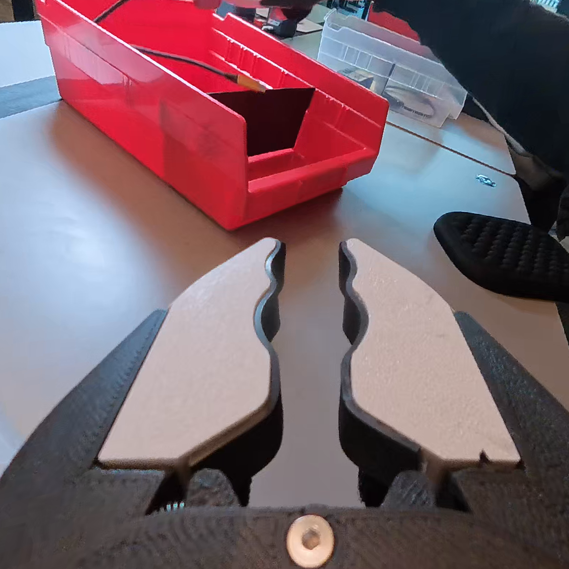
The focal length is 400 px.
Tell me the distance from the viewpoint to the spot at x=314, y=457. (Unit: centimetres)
22.0 centimetres

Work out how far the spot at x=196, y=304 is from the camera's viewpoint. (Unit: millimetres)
98 millimetres

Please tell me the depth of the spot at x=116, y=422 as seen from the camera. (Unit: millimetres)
72 millimetres

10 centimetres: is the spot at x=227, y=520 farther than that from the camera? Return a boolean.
False

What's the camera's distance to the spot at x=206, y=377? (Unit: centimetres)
7.9 centimetres

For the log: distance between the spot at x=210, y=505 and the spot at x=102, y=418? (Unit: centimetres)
2.6 centimetres

